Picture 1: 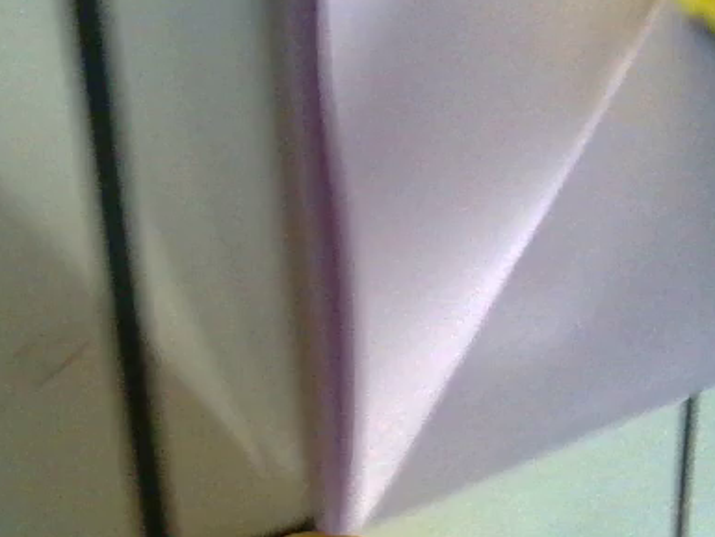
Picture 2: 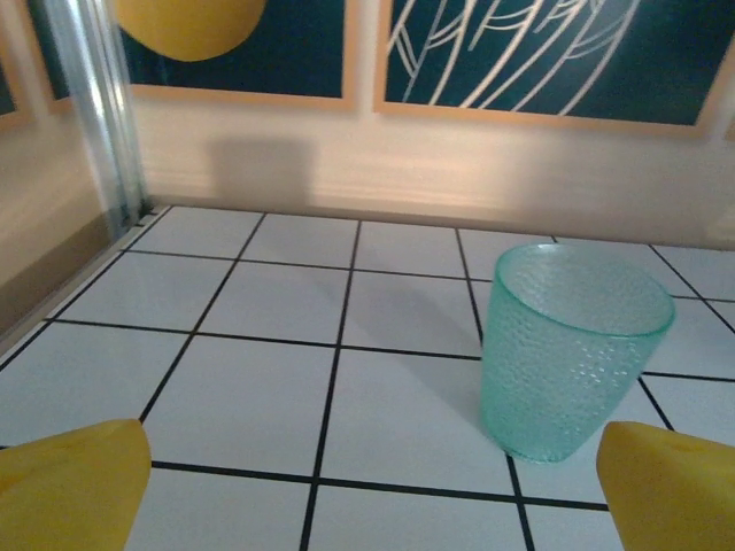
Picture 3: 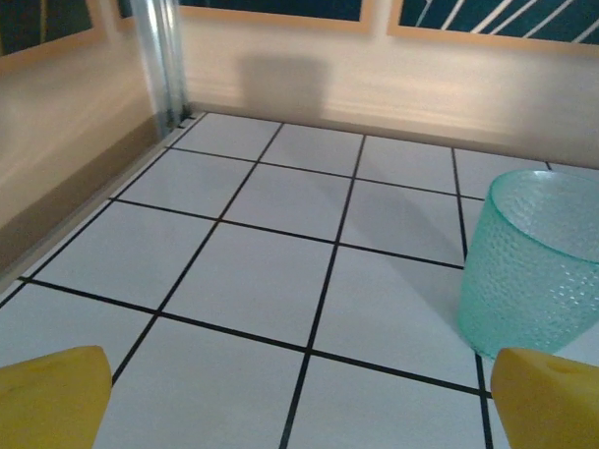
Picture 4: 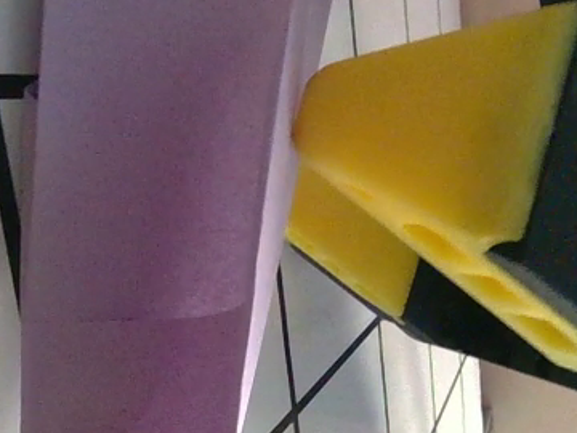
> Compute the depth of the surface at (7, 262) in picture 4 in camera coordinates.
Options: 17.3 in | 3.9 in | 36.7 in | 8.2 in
3.9 in
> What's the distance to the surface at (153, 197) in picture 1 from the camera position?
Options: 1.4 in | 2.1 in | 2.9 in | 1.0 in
2.9 in
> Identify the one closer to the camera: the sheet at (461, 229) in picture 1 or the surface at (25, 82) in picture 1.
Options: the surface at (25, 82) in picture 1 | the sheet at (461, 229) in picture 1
the surface at (25, 82) in picture 1
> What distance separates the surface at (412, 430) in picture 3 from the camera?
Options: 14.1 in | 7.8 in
7.8 in
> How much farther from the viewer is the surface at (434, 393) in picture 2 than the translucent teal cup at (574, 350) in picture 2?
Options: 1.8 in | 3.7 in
3.7 in
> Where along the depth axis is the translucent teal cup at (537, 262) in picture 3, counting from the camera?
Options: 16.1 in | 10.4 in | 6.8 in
6.8 in
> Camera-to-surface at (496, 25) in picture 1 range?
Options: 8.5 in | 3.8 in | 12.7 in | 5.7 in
3.8 in
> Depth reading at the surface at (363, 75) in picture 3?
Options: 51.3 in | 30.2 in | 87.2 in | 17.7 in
17.7 in
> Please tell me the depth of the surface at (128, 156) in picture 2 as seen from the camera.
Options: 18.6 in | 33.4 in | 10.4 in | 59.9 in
18.6 in
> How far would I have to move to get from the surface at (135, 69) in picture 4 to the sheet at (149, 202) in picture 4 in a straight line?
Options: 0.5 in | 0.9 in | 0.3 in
0.9 in
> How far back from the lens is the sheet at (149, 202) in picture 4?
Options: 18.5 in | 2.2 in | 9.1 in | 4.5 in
4.5 in
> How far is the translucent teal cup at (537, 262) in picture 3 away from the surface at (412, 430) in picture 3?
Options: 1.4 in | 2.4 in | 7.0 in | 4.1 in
4.1 in
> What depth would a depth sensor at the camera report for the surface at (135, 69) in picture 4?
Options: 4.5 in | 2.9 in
4.5 in
